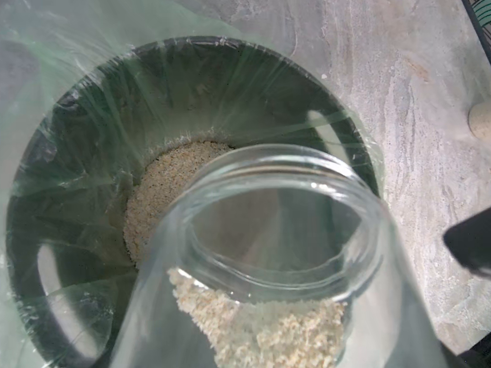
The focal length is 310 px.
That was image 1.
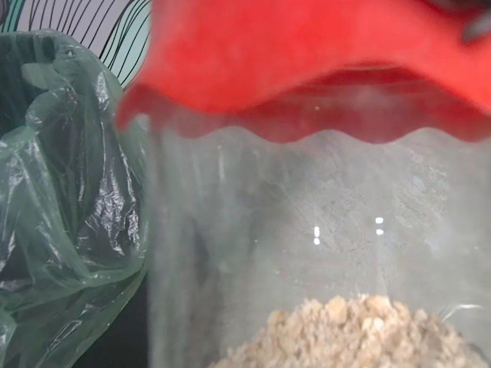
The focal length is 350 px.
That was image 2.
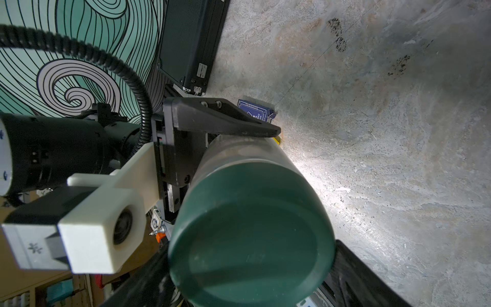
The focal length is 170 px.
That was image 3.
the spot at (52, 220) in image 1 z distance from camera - 0.187m.
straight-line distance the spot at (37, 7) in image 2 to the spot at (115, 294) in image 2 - 0.539m.
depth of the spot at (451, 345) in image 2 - 0.142m.
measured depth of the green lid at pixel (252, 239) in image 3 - 0.074m.
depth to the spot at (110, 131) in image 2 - 0.218m.
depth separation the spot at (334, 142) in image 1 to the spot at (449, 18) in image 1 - 0.301m.
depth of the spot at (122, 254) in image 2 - 0.210m.
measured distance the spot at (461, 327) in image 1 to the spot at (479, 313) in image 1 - 0.040m.
